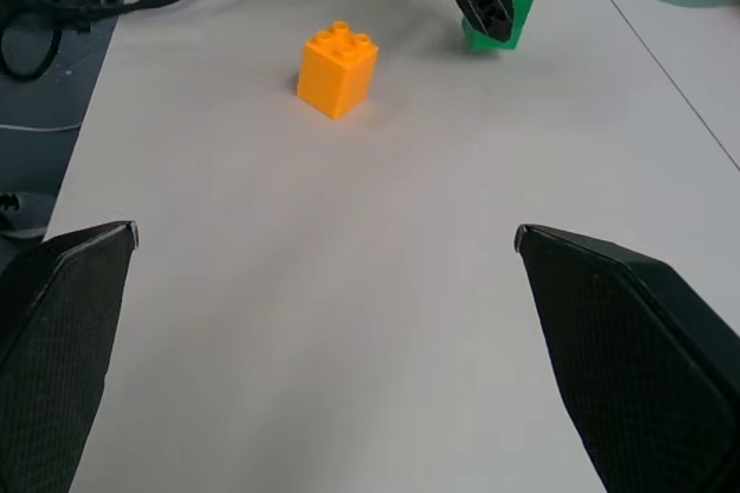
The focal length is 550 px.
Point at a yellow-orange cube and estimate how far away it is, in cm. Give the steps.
Location: (339, 54)
Edge pixels: (324, 112), (348, 27)
Apparent size = sqrt((348 - 324)**2 + (112 - 27)**2) = 88 px
True size ~ 4.9 cm
Distance from the camera = focal length * true size / apparent size = 550 * 4.9 / 88 = 30.6 cm
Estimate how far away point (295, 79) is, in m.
0.340
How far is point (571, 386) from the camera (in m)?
0.083
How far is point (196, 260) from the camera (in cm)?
24.5
